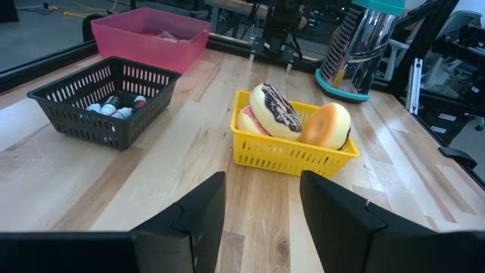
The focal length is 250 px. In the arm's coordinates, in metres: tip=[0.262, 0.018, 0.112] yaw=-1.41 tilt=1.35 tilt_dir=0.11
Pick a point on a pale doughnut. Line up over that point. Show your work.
Pale doughnut: pixel (326, 133)
Spot straight below the gripper: below the image
Error right in the image: about 0.101 m
Error up in the image: about 0.169 m
Image right, in the arm's axes = (cos(yaw), sin(yaw)) = (cos(-1.41), sin(-1.41)) = (0.160, -0.987)
Image up, in the arm's axes = (-sin(yaw), cos(yaw)) = (0.987, 0.160)
Move = error right * image right + error up * image up = 0.101 * (0.160, -0.987) + 0.169 * (0.987, 0.160) = (0.183, -0.073) m
Target = tip + move = (0.262, 0.018) + (0.183, -0.073) = (0.445, -0.055) m
Length of the move = sqrt(0.183^2 + (-0.073)^2) = 0.197 m
Lined up already (within 0.02 m)? 0.197 >= 0.02, so no
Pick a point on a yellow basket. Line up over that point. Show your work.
Yellow basket: pixel (268, 152)
Spot straight below the gripper: below the image
Error right in the image: about 0.036 m
Error up in the image: about 0.151 m
Image right, in the arm's axes = (cos(yaw), sin(yaw)) = (cos(-1.41), sin(-1.41)) = (0.160, -0.987)
Image up, in the arm's axes = (-sin(yaw), cos(yaw)) = (0.987, 0.160)
Move = error right * image right + error up * image up = 0.036 * (0.160, -0.987) + 0.151 * (0.987, 0.160) = (0.155, -0.011) m
Target = tip + move = (0.262, 0.018) + (0.155, -0.011) = (0.417, 0.007) m
Length of the move = sqrt(0.155^2 + (-0.011)^2) = 0.155 m
Lined up already (within 0.02 m)? 0.155 >= 0.02, so no
